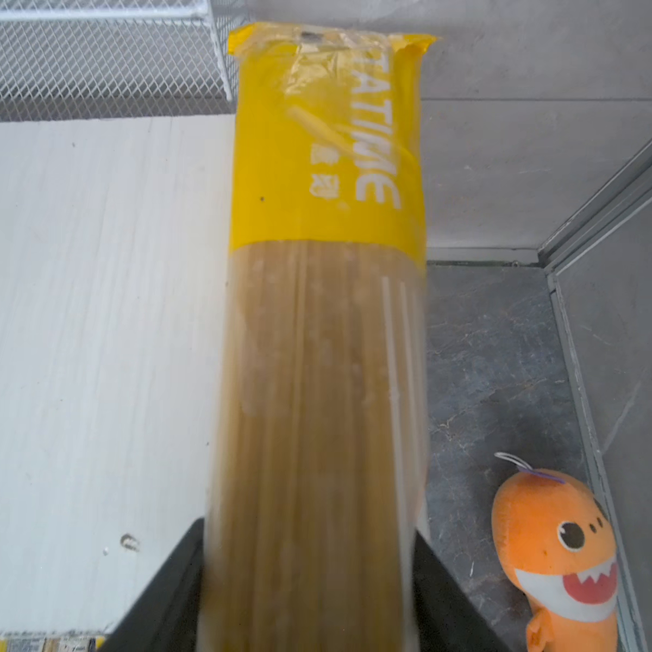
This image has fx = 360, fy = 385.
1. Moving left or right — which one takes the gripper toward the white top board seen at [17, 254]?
left
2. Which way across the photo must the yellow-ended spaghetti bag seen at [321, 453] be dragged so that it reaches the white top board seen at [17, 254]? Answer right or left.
left
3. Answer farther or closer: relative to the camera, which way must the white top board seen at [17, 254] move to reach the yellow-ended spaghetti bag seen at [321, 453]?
closer
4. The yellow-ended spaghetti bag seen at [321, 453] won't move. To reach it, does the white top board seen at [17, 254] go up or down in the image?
down
